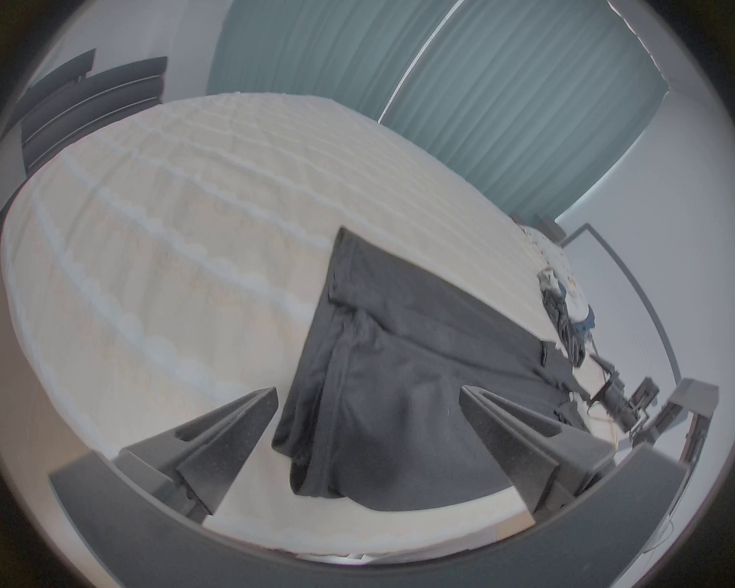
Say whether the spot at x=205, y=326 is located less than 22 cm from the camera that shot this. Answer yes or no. Yes.
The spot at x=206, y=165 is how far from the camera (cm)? Around 17.6 cm.
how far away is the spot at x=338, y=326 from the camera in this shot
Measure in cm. Around 15.1 cm.
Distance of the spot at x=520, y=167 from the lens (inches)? Around 44.5 in.
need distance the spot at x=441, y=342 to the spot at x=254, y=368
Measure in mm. Around 160 mm.
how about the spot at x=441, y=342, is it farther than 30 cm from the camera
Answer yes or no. No.
